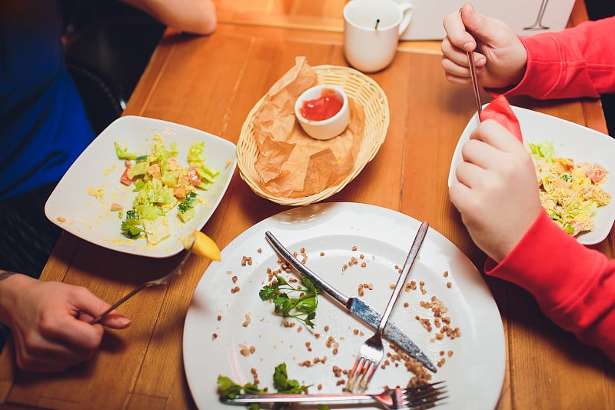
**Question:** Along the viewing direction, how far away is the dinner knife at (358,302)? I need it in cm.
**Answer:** 59.5

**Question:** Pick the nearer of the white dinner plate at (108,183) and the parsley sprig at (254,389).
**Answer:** parsley sprig

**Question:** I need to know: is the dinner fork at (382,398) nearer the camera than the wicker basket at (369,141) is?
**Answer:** Yes.

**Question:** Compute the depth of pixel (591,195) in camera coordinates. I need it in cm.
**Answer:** 60.9

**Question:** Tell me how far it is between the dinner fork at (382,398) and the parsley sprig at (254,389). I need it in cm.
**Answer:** 11.5

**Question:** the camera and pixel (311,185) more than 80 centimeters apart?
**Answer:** No.

